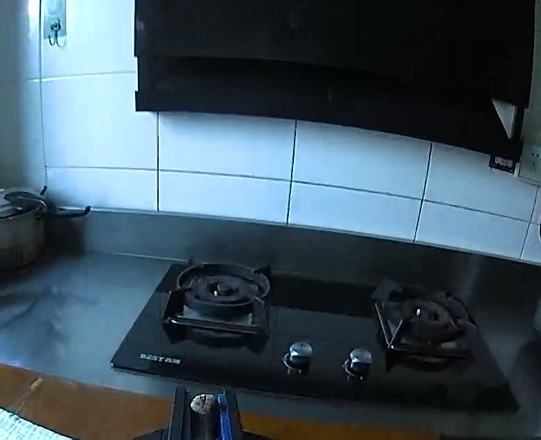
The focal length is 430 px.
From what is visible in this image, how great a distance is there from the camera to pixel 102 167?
41.26 inches

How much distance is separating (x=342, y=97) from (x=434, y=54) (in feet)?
0.76

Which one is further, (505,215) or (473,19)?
(505,215)

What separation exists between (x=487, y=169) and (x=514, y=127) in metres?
0.14

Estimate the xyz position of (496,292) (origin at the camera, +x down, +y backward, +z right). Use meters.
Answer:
(0.165, -1.040, 0.621)

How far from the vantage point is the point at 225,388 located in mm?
643

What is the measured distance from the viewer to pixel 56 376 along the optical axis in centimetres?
58.9

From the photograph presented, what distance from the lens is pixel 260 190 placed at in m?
1.05

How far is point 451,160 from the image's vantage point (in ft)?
3.23

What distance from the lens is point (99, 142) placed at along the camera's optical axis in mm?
1028

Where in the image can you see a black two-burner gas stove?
(311, 333)

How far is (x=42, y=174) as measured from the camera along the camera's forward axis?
1.06 metres

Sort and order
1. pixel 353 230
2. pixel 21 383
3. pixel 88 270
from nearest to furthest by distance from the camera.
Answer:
pixel 21 383 < pixel 88 270 < pixel 353 230

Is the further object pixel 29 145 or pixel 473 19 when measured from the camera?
pixel 29 145

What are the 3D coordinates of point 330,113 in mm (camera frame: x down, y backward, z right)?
(-234, -920, 135)

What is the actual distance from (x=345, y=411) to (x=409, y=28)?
0.75 metres

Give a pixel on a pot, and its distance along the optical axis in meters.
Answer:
(5, 230), 0.882 meters

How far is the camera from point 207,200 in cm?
106.3

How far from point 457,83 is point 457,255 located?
0.43 meters
